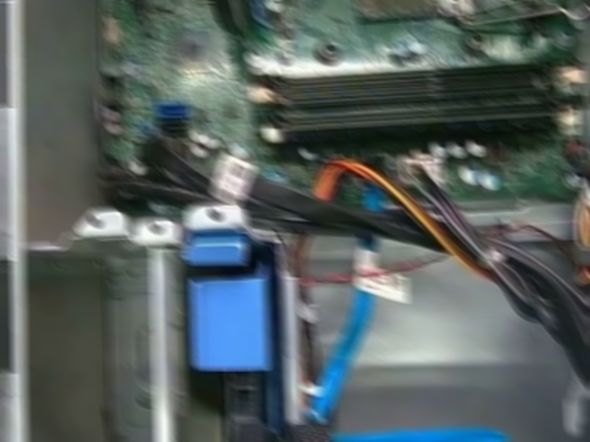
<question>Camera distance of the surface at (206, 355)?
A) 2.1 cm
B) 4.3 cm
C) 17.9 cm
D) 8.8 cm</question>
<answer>C)</answer>
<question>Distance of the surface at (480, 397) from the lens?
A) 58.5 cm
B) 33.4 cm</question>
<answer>B)</answer>
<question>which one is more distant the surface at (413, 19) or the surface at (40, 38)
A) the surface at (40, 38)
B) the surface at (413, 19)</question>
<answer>B)</answer>
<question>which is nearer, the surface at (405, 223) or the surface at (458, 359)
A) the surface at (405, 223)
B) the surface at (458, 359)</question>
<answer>A)</answer>
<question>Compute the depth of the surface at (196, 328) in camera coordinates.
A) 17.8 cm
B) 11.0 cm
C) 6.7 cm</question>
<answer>A)</answer>
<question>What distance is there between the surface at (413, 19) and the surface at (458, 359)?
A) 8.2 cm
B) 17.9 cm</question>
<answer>B)</answer>
